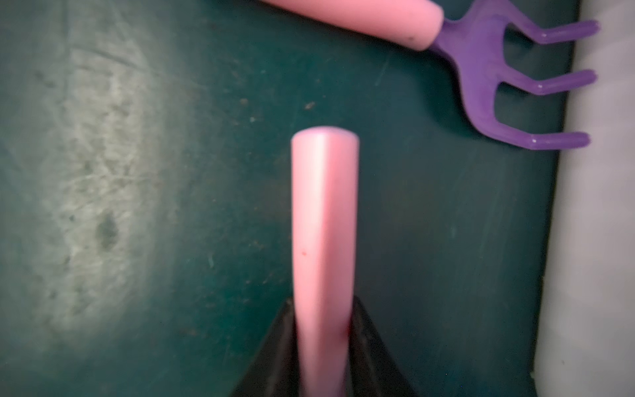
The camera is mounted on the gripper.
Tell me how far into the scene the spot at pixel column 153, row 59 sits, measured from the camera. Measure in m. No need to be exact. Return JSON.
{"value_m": 0.08}
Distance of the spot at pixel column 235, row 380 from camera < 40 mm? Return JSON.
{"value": false}
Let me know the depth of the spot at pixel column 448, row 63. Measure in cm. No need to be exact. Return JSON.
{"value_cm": 12}
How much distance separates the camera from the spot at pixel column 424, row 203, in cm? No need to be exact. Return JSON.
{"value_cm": 12}
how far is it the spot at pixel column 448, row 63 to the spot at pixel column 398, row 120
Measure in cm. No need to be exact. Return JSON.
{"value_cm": 5}
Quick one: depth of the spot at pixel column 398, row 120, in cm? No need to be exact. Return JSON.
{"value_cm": 12}
